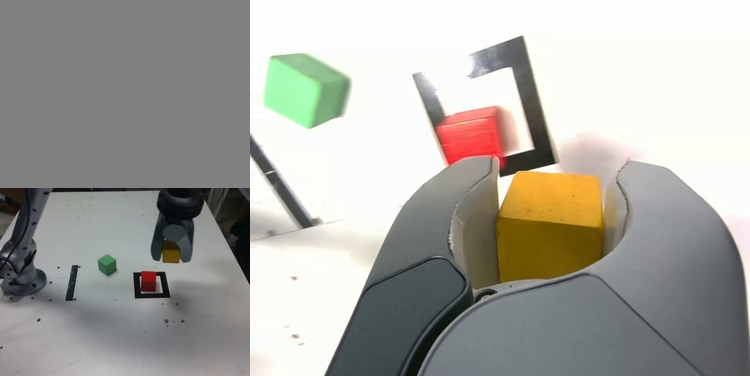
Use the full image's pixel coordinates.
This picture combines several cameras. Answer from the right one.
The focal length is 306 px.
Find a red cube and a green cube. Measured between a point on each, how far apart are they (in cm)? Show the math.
Red cube: pixel (470, 135), depth ≈ 22.1 cm
Green cube: pixel (305, 89), depth ≈ 22.0 cm
Offset across the image ≈ 12.5 cm
Depth offset = 22.1 - 22.0 = 0.1 cm
Distance = √(offset across the image² + depth offset²) = √(12.5² + 0.1²) = 12.5 cm
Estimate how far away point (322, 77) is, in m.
0.228
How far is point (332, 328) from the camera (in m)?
0.411
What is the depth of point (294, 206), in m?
0.321
